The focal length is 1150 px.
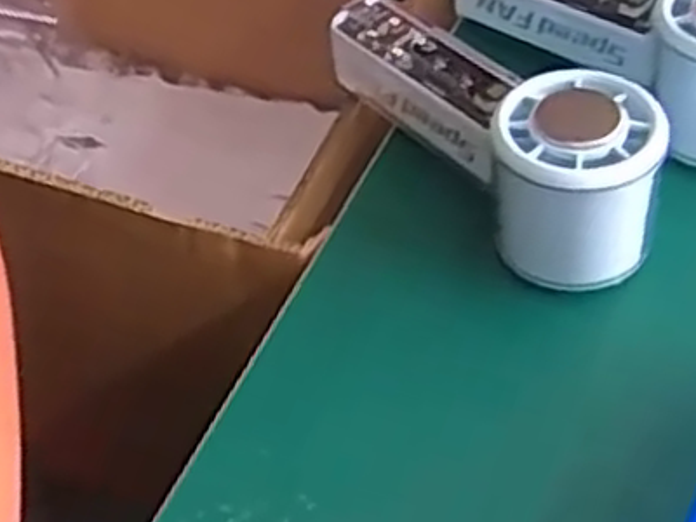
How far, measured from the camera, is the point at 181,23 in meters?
0.868

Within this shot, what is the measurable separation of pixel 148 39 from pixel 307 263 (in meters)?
0.512

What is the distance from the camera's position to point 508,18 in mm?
484

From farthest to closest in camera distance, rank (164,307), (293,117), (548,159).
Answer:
(293,117)
(164,307)
(548,159)

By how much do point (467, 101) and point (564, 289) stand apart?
77 millimetres

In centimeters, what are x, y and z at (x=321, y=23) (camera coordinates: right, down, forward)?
(-1.9, -17.1, 81.9)

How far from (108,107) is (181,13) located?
0.319 ft

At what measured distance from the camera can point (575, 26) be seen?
45.8 centimetres

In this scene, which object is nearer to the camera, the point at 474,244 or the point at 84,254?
the point at 474,244

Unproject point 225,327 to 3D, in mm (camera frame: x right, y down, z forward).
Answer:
(-49, 27, 461)

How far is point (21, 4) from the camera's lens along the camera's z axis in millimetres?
827

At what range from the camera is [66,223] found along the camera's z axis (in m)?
0.461

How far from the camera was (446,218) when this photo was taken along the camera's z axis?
43.2cm

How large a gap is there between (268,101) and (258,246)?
466 millimetres

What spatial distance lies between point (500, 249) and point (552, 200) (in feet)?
0.124

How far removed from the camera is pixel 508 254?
1.335 ft

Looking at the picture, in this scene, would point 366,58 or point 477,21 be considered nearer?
point 366,58

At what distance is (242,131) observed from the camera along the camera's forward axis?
0.888 metres

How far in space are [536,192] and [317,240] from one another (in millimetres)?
93

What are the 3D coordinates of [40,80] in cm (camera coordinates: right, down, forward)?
(-23.4, -13.7, 87.1)

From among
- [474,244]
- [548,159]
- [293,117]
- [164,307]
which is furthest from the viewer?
[293,117]

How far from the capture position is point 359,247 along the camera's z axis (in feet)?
1.393

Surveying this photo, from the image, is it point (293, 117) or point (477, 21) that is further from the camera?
point (293, 117)
